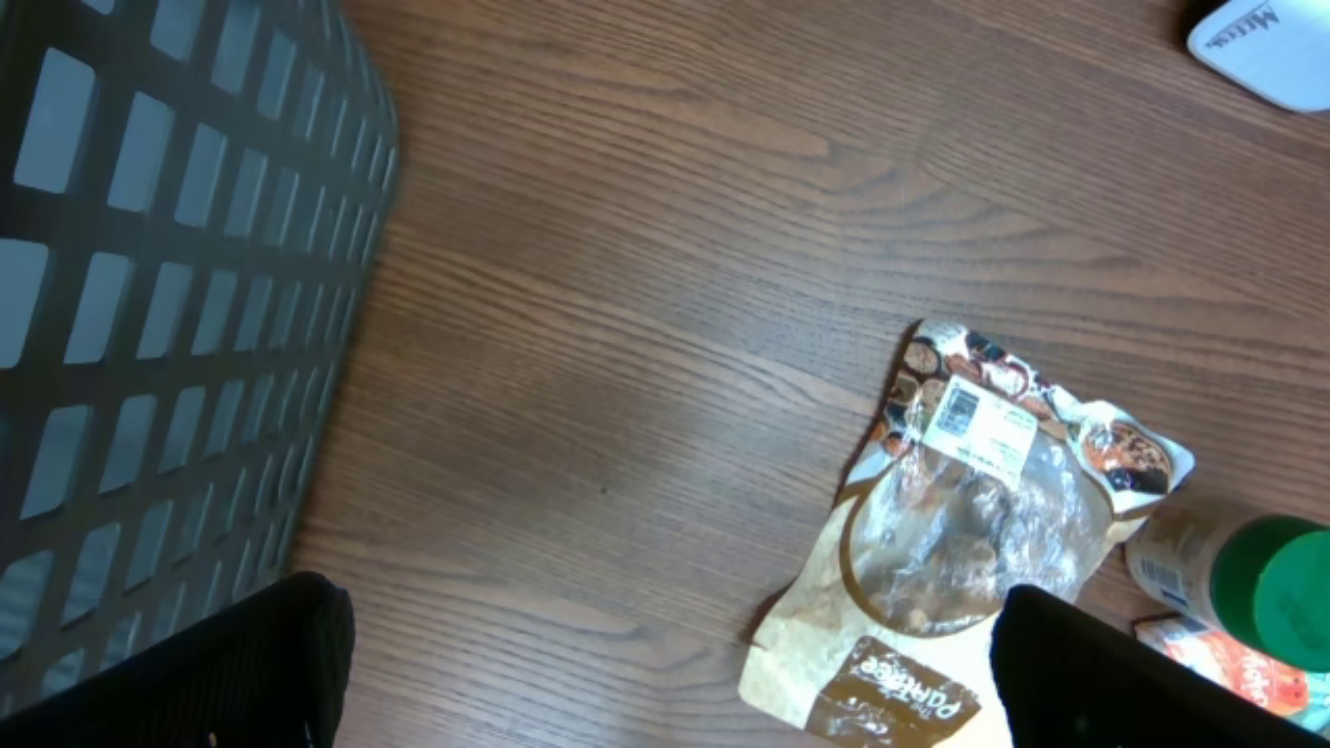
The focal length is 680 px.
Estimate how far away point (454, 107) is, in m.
0.357
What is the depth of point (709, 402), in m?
0.370
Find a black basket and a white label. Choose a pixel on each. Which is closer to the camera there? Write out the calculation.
Black basket: pixel (200, 117), depth ≈ 17.4 cm
White label: pixel (981, 429), depth ≈ 34.6 cm
Depths: 17.4 < 34.6
Answer: black basket
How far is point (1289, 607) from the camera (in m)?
0.299
